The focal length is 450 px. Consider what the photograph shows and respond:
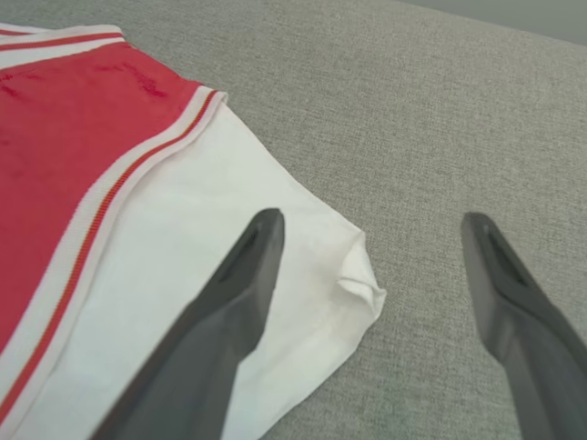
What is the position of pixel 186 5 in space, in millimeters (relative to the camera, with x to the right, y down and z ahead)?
(-69, -137, 285)

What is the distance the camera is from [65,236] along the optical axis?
0.185 meters

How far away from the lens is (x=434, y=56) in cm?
27.7

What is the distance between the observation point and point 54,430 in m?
0.153

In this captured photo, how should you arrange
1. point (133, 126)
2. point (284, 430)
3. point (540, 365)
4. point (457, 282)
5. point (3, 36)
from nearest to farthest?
point (540, 365), point (284, 430), point (457, 282), point (133, 126), point (3, 36)

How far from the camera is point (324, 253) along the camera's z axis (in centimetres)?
18.4

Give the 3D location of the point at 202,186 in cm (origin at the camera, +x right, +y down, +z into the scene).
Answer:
(-3.9, -1.5, 20.2)

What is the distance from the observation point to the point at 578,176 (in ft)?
0.723

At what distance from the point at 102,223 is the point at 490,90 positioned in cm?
22.3

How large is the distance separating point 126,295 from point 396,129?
147 mm

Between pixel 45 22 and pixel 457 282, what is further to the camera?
pixel 45 22

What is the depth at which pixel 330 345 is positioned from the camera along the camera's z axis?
16.8 centimetres

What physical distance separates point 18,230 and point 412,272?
15.6 centimetres

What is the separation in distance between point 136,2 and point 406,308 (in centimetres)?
24.6

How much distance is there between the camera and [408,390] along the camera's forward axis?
0.162 m

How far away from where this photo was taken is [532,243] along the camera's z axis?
195mm

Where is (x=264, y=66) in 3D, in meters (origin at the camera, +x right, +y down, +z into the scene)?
(-0.017, -0.087, 0.252)

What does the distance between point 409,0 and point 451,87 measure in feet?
1.006

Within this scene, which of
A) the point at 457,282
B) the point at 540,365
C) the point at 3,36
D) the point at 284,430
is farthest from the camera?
the point at 3,36

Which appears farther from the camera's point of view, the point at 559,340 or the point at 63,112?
the point at 63,112

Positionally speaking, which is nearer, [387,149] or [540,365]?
[540,365]

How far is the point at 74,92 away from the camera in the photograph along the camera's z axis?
8.91 inches

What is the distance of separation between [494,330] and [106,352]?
132mm
